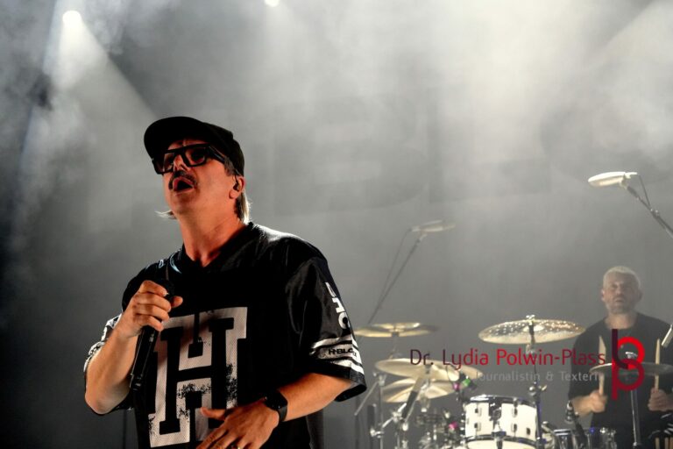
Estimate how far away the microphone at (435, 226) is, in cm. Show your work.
Edge pixels: (410, 230), (454, 223)
Actual span across the line of sight: about 21.6 cm
Span in pixels = sqrt((454 - 410)^2 + (230 - 223)^2) = 45 px
Focal length: about 1470 px
Depth = focal length * actual span / span in pixels = 1470 * 21.6 / 45 = 705.6 cm
